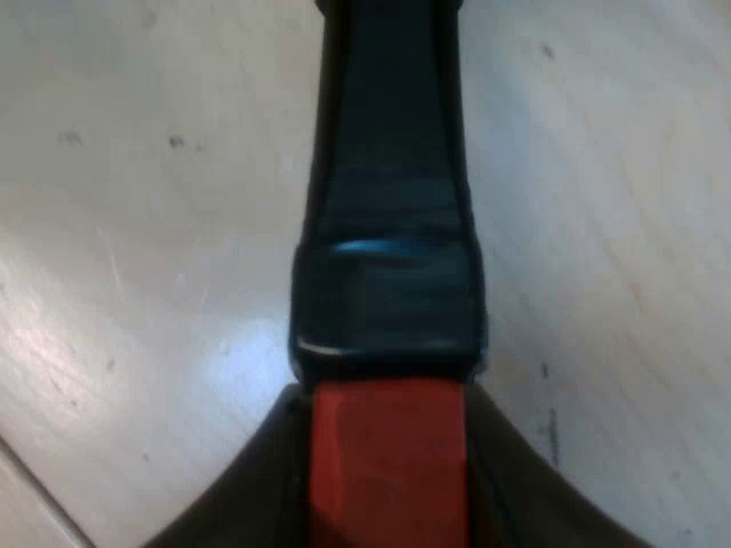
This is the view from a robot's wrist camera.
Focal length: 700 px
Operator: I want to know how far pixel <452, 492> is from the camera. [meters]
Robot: It's 0.087 metres away.
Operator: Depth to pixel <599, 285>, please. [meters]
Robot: It's roughly 0.195 metres from the lens.
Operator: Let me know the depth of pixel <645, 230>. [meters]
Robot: 0.199 metres from the camera.
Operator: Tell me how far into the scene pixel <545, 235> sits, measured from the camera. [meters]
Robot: It's roughly 0.197 metres from the lens.
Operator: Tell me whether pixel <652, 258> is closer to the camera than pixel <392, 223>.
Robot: no
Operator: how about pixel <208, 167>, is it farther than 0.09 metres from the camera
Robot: yes
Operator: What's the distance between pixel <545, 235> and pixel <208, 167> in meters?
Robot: I get 0.096 metres.
